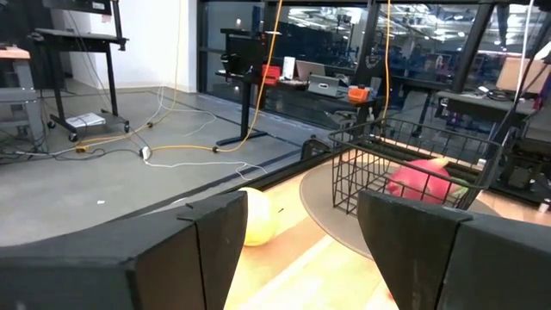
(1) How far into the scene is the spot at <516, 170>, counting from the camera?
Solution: 59 cm
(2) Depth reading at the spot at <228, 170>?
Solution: 260 cm
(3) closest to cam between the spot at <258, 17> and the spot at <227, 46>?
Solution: the spot at <227, 46>
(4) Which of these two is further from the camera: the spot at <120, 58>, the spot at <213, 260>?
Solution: the spot at <120, 58>
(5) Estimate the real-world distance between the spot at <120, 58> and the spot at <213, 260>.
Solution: 513 cm
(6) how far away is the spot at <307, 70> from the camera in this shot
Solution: 274 cm
